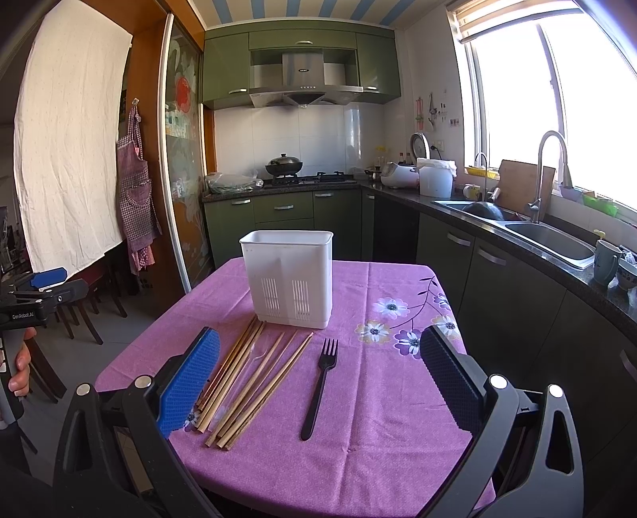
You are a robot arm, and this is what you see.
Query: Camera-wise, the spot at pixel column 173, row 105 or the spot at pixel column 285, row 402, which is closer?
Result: The spot at pixel column 285, row 402
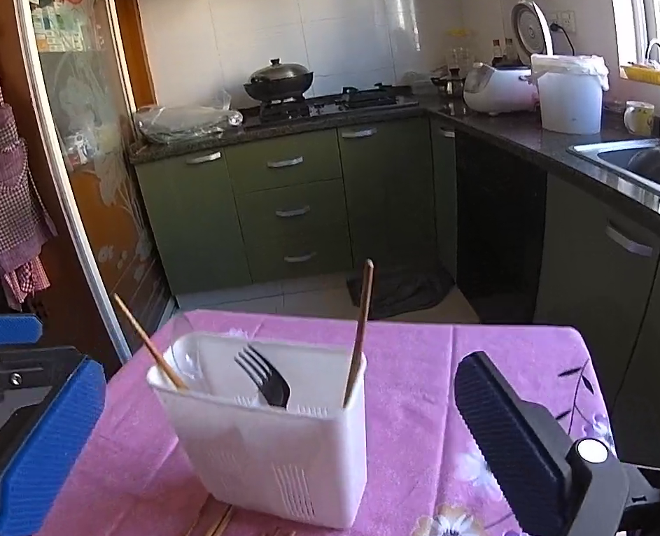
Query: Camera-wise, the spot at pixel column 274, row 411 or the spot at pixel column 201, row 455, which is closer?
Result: The spot at pixel column 274, row 411
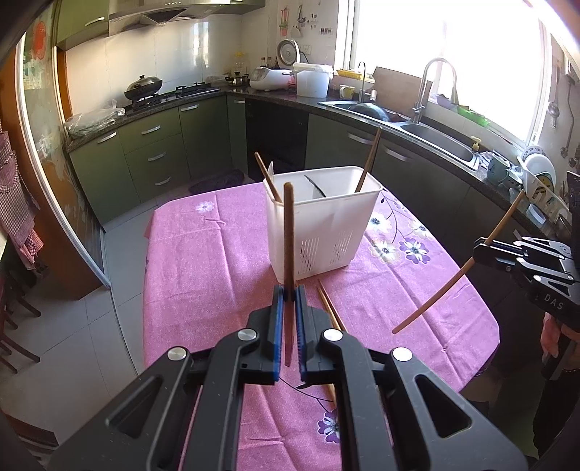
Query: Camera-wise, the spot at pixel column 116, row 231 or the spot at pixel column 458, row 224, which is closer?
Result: The spot at pixel column 458, row 224
